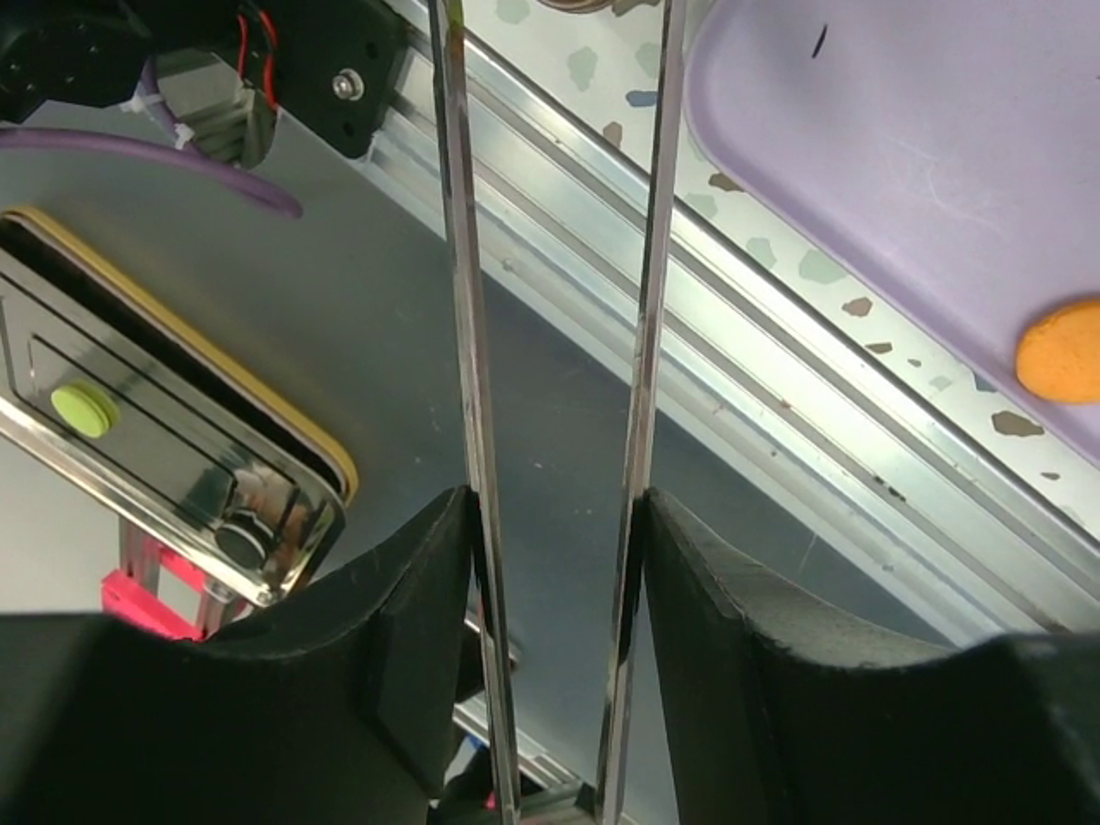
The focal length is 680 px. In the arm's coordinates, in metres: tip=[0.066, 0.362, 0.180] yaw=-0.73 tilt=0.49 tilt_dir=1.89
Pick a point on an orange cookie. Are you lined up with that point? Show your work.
Orange cookie: at (1059, 348)
Where the gripper would land: (738, 236)
Gap right in the picture ~ 0.120 m
Gap up in the picture ~ -0.017 m
Picture right, in the arm's axes = (cos(yaw), sin(yaw)) = (cos(-0.73), sin(-0.73)) = (0.745, -0.667)
Picture up, in the arm's axes = (-sin(yaw), cos(yaw)) = (0.667, 0.745)
Move = gap right * picture right + gap up * picture up = 0.120 * (0.745, -0.667) + (-0.017) * (0.667, 0.745) = (0.078, -0.093) m
Target = tip + move = (0.066, 0.362) + (0.078, -0.093) = (0.144, 0.269) m
Distance to move = sqrt(0.078**2 + (-0.093)**2) = 0.121 m
Lined up (within 0.02 m)? 0.121 >= 0.02, so no
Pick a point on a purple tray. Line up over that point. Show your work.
Purple tray: at (922, 133)
Where the gripper would land: (738, 236)
Gap right in the picture ~ 0.056 m
Gap up in the picture ~ 0.048 m
Picture right, in the arm's axes = (cos(yaw), sin(yaw)) = (cos(-0.73), sin(-0.73)) = (0.745, -0.667)
Picture up, in the arm's axes = (-sin(yaw), cos(yaw)) = (0.667, 0.745)
Move = gap right * picture right + gap up * picture up = 0.056 * (0.745, -0.667) + 0.048 * (0.667, 0.745) = (0.074, -0.002) m
Target = tip + move = (0.066, 0.362) + (0.074, -0.002) = (0.140, 0.360) m
Distance to move = sqrt(0.074**2 + (-0.002)**2) = 0.074 m
Lined up already (within 0.02 m)? 0.074 >= 0.02, so no
